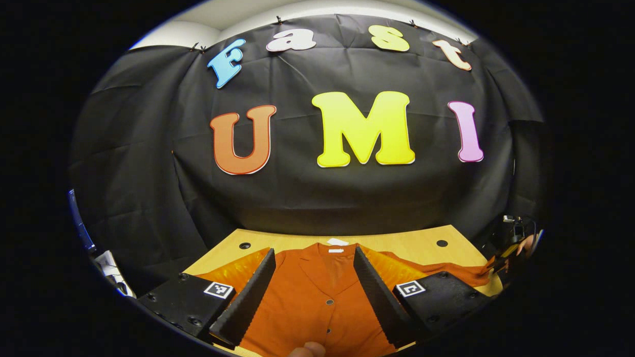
[INFO] the point at (x=309, y=138) z distance from camera: 54 centimetres
[INFO] the point at (x=445, y=162) camera distance: 44 centimetres
[INFO] the garment near (x=317, y=296)/the point at (x=453, y=173) closer to camera: The garment near (x=317, y=296)
[INFO] depth at the point at (x=276, y=116): 56 centimetres
[INFO] the point at (x=330, y=248) observed depth: 58 centimetres
[INFO] the point at (x=235, y=153) depth value: 60 centimetres
[INFO] the point at (x=453, y=173) to the garment near (x=317, y=296) straight line: 65 centimetres
[INFO] the point at (x=450, y=217) distance to camera: 54 centimetres
